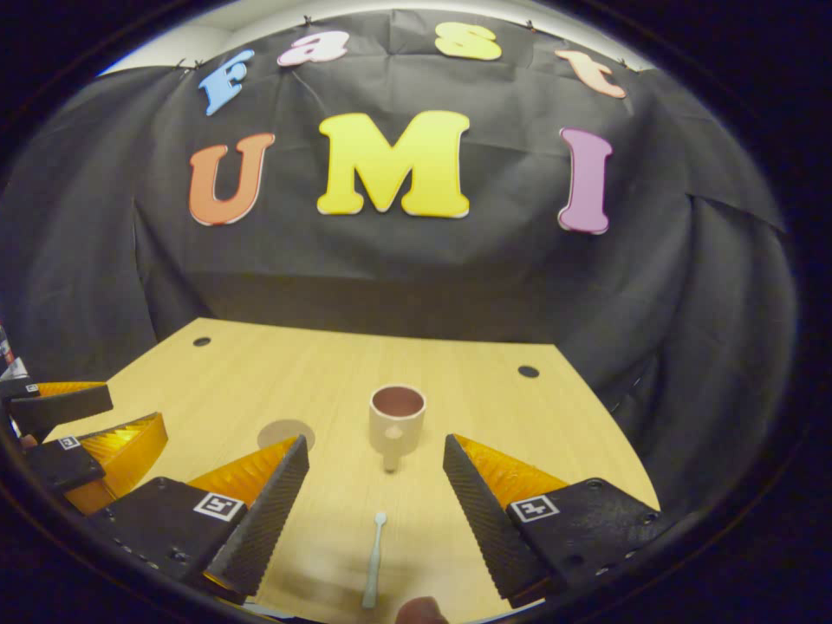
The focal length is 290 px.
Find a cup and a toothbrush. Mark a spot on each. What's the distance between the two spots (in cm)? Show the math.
Cup: at (397, 406), depth ~ 36.1 cm
Toothbrush: at (381, 516), depth ~ 24.9 cm
Offset in the image plane ~ 11.9 cm
Depth offset = 36.1 - 24.9 = 11.2 cm
Straight-line distance = sqrt(offset in the image plane**2 + depth offset**2) = sqrt(11.9**2 + 11.2**2) = 16.3 cm
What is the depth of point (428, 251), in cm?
59.8
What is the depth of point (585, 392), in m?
0.467
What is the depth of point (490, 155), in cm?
46.5
